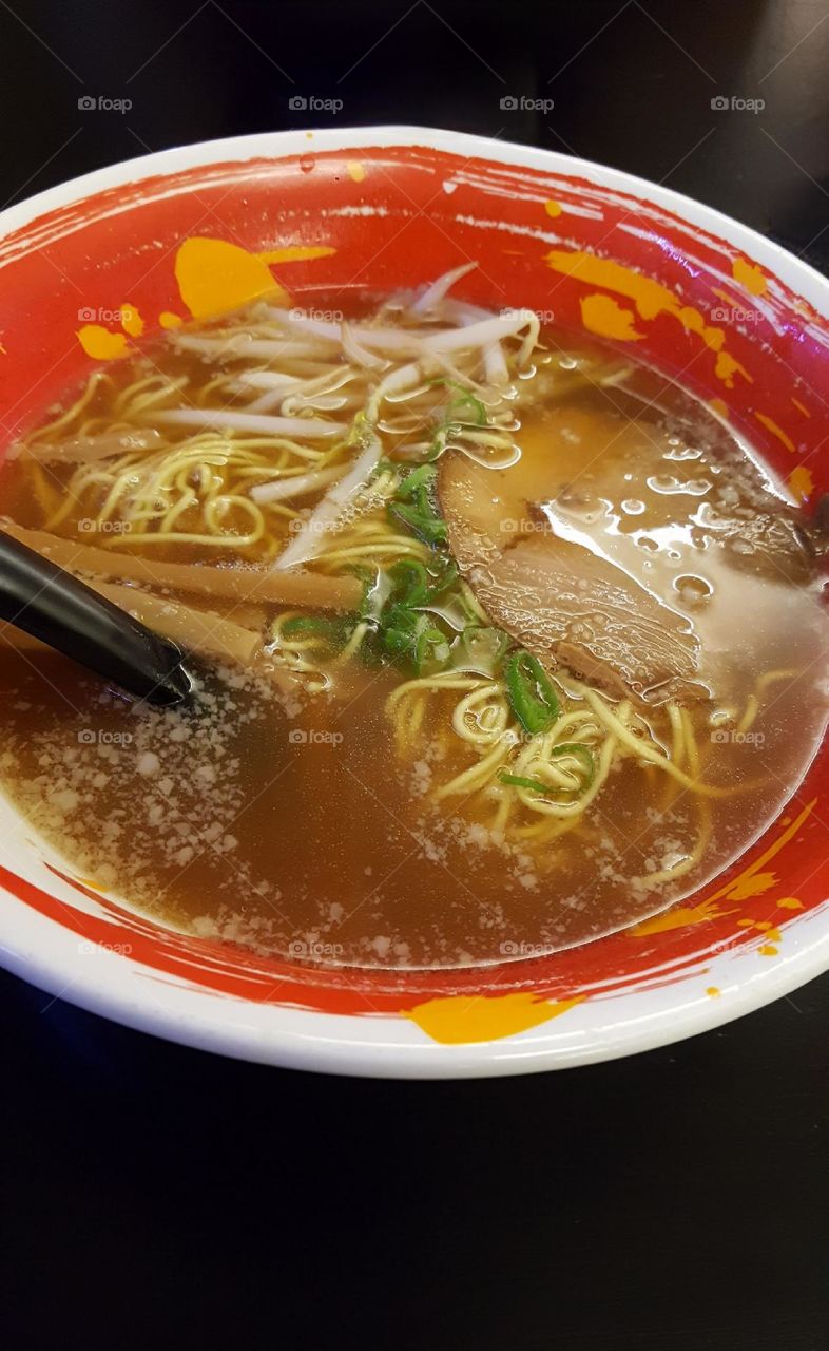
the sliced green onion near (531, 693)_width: 1 cm.
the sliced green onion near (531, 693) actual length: 2 cm.
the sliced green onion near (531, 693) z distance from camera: 29 cm.
